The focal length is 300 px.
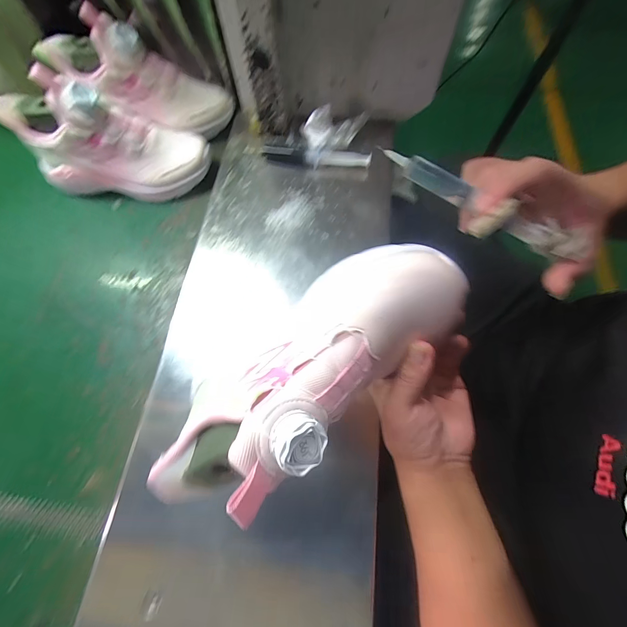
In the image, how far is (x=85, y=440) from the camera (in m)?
0.326

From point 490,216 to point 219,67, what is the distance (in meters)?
0.395

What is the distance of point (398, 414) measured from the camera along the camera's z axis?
0.705 ft

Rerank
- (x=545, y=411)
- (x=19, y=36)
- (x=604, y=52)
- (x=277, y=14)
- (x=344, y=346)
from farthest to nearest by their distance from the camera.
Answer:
(x=604, y=52) > (x=19, y=36) > (x=277, y=14) > (x=545, y=411) > (x=344, y=346)

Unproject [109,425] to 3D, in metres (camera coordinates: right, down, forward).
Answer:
(-0.221, 0.121, 0.329)

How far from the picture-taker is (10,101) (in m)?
0.350

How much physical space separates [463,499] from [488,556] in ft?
0.120

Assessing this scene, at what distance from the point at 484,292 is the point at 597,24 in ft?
2.597

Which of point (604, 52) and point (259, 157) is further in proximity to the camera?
point (604, 52)

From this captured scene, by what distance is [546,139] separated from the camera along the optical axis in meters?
1.095

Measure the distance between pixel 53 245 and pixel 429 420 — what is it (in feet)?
1.647

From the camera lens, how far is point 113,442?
322 mm

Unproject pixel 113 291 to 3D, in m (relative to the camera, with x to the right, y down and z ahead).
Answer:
(-0.251, -0.027, 0.382)

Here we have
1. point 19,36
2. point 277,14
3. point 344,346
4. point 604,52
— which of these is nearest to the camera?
point 344,346

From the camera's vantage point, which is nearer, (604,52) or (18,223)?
(18,223)

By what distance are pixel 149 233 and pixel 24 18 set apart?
11.24 inches

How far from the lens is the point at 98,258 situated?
1.315ft

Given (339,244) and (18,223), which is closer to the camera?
(339,244)

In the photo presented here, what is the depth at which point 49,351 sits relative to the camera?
0.360 metres

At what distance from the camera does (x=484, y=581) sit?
0.674 ft

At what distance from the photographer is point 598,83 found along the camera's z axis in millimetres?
842

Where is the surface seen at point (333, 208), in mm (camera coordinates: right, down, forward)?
(25, -134, 388)

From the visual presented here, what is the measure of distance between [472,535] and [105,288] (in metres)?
0.454
